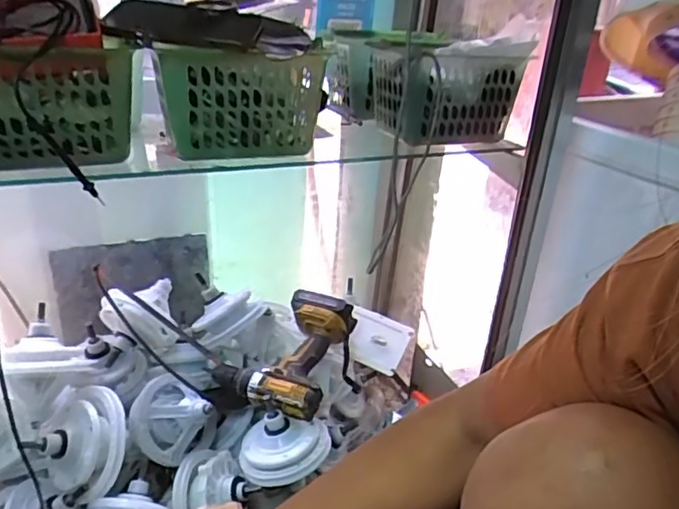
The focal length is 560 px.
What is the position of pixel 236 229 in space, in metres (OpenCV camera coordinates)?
(-0.205, -0.050, 1.105)

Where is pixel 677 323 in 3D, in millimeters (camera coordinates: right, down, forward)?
(162, 33, 268)

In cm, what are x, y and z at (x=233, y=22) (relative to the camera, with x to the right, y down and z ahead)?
(-13.1, -28.8, 68.9)

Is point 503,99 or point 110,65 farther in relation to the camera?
point 503,99

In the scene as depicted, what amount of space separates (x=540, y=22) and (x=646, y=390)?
25.55 inches

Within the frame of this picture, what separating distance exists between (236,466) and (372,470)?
1.754 ft

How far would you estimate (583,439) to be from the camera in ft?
0.91

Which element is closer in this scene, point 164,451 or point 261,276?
point 164,451

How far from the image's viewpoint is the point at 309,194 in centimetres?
112.7

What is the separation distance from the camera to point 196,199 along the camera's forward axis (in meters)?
1.21

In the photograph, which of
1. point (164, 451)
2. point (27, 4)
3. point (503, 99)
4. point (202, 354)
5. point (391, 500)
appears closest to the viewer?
point (391, 500)

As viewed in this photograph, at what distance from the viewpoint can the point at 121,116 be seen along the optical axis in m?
0.60

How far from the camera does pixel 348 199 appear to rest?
1.19 m

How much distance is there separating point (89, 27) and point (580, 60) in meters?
0.60

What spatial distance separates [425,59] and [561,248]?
350 mm

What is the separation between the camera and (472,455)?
0.43 metres

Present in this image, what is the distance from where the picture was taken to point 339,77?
946mm

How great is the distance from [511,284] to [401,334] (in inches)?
10.94

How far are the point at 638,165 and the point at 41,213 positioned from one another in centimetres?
104.3

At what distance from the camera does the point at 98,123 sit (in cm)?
58.4

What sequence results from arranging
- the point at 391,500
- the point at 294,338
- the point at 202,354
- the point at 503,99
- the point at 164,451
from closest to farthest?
the point at 391,500, the point at 503,99, the point at 164,451, the point at 202,354, the point at 294,338

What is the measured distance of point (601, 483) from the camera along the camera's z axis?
0.852 feet

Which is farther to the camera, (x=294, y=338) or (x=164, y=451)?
(x=294, y=338)
